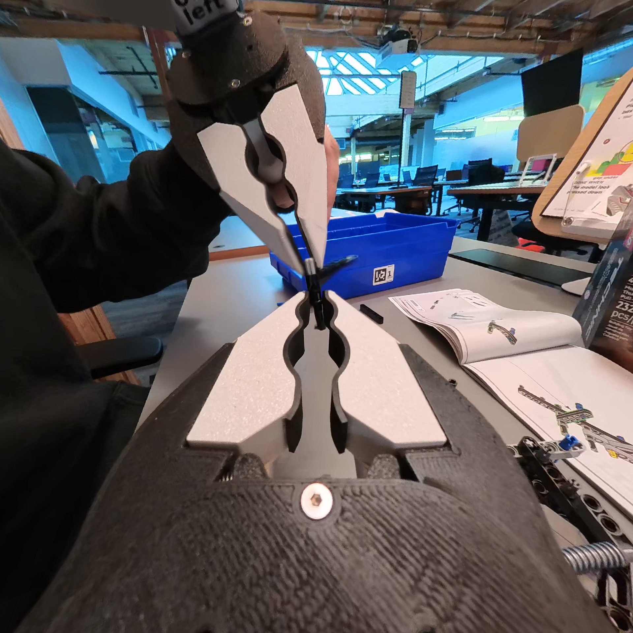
Depth comparison of point column 509, row 9 and point column 392, row 195: the farther is point column 509, row 9.
For point column 244, row 598 versus point column 446, row 182, closer to the camera is point column 244, row 598.
Point column 219, row 148 lies at roughly fifteen centimetres from the camera.
The distance between the lens and point column 254, row 15 is fifteen centimetres.
Point column 509, row 9 and point column 630, row 290 are seven hundred thirty-six centimetres apart.
